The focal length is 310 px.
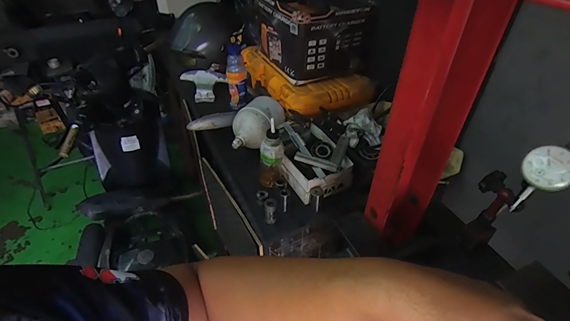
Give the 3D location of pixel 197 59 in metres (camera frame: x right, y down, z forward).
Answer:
(-0.325, -0.374, 1.167)

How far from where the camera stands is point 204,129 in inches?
36.27

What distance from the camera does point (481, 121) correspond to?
30.07 inches

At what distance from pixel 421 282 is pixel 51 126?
278.0 cm

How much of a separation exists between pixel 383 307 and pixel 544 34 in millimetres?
665

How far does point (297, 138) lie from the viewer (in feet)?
2.697

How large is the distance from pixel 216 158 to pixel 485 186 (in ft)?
2.373

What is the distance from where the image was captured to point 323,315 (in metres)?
0.252

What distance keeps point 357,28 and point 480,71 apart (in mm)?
622

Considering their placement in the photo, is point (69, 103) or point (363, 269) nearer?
point (363, 269)

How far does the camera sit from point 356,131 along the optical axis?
838 mm

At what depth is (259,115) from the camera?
0.853 metres

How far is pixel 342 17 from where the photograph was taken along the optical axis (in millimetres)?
888

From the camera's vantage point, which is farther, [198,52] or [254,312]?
[198,52]

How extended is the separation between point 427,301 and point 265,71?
990 mm

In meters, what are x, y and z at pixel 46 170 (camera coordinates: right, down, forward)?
(-1.350, 0.055, 1.781)

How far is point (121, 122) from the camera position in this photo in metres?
1.410

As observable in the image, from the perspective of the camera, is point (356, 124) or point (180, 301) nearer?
point (180, 301)

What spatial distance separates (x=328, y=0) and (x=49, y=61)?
218.1 cm

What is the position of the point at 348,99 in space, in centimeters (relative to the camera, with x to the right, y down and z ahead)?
(19.5, -18.6, 96.7)

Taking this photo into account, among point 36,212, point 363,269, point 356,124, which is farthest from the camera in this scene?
point 36,212

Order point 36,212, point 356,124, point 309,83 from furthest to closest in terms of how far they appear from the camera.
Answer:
point 36,212 → point 309,83 → point 356,124

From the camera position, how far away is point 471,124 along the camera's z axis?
0.782m
